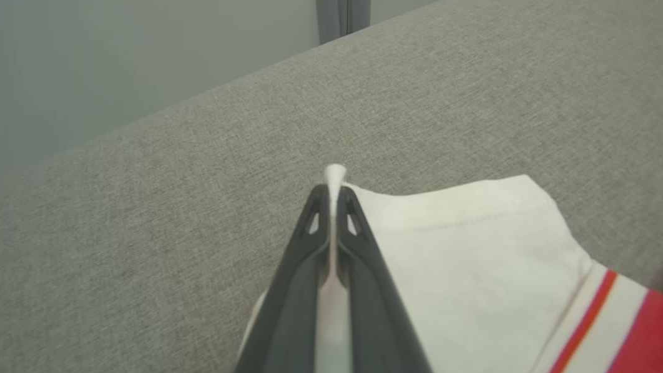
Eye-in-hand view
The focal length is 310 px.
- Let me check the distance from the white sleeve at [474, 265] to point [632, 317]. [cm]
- about 5.5 centimetres
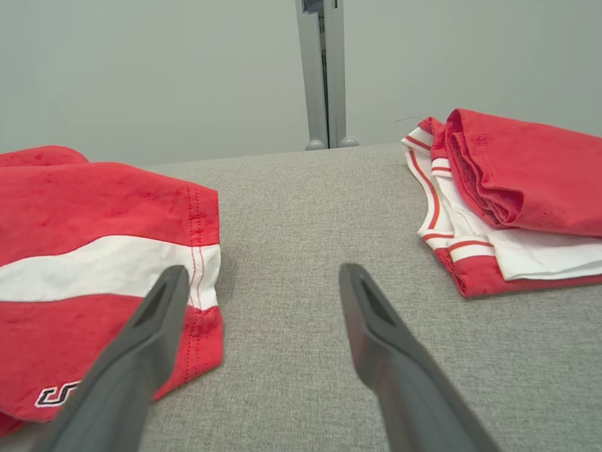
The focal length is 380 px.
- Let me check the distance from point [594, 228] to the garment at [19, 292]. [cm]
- about 31.3 centimetres
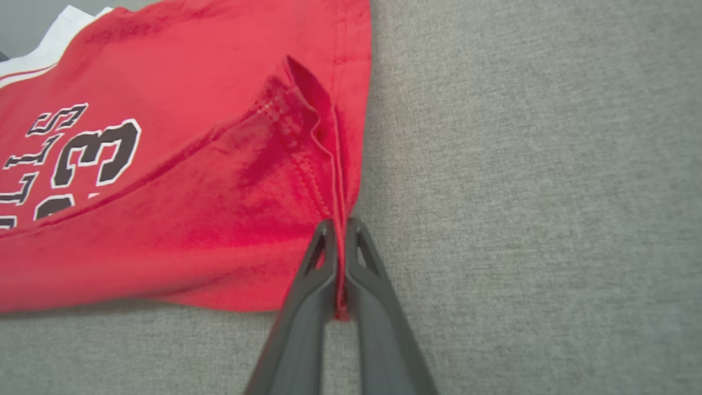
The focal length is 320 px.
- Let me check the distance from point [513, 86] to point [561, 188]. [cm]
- about 5.0 centimetres
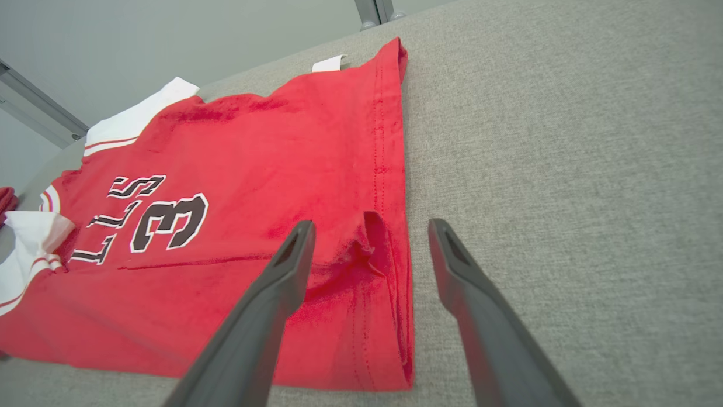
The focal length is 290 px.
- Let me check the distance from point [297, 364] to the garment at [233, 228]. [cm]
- about 9.9 centimetres
